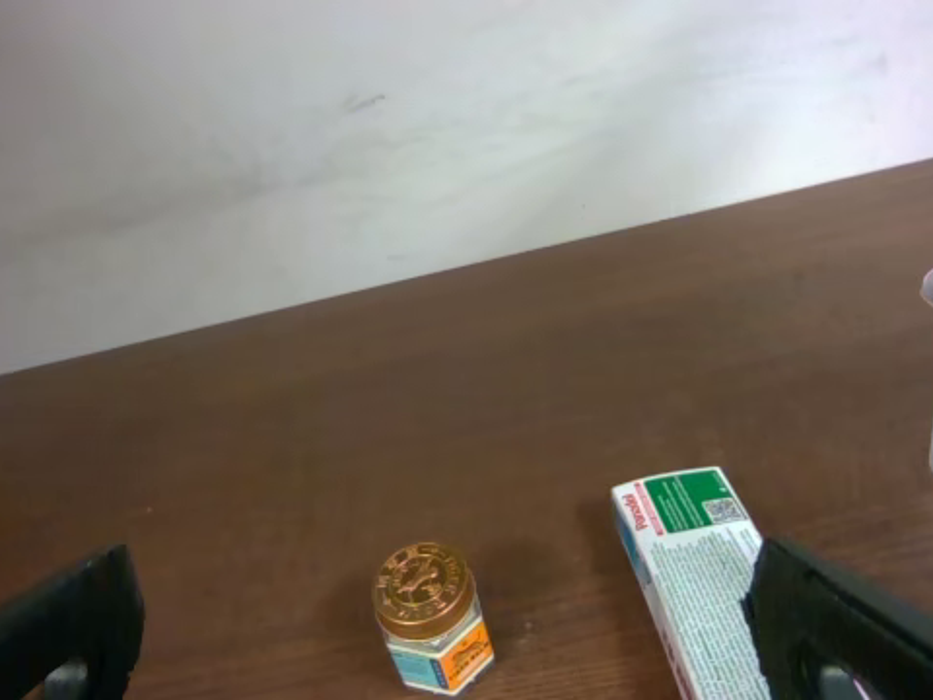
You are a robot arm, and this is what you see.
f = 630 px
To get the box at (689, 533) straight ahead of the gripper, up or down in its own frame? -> Go down.
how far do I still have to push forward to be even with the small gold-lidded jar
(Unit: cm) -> Around 9.6 cm to go.
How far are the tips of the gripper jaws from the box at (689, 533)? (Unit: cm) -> About 20.0 cm straight-line.
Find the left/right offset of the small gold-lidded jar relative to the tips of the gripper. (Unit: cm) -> Best guess: 0.7 cm left.
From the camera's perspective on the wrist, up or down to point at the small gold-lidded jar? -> Down.
